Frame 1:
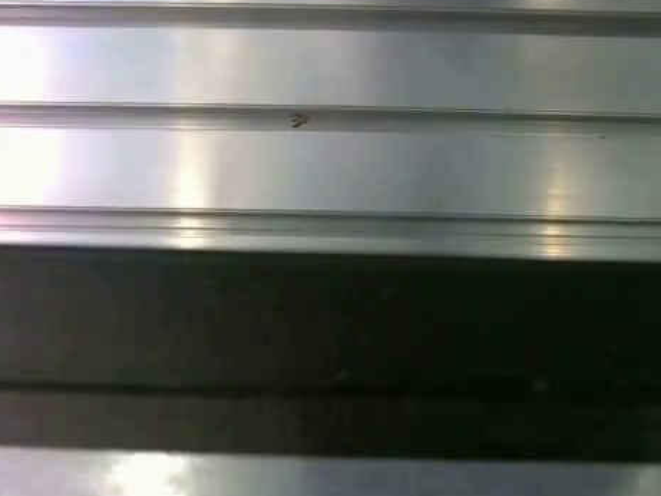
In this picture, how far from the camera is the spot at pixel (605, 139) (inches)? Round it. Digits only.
9
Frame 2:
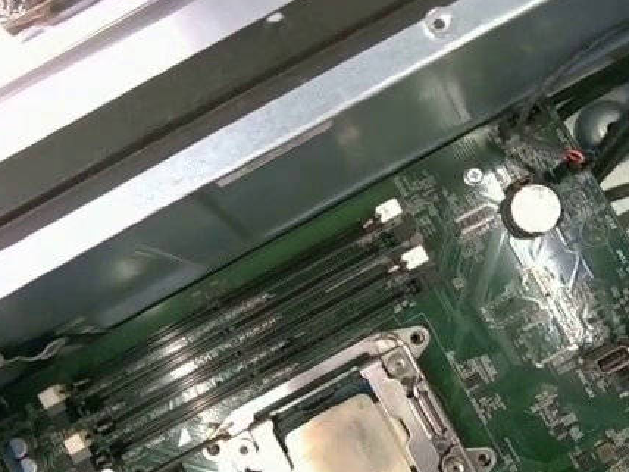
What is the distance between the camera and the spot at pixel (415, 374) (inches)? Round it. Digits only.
9
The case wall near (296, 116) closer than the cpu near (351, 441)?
Yes.
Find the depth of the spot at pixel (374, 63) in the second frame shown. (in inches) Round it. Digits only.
4
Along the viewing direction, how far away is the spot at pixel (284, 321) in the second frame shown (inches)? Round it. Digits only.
9
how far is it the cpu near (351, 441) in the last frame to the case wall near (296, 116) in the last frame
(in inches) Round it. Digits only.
6
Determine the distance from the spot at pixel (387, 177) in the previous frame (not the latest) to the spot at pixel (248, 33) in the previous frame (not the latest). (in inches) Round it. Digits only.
3
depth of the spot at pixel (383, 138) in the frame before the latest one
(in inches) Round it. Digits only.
9
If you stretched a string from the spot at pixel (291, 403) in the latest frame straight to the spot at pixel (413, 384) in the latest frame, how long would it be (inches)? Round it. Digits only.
2
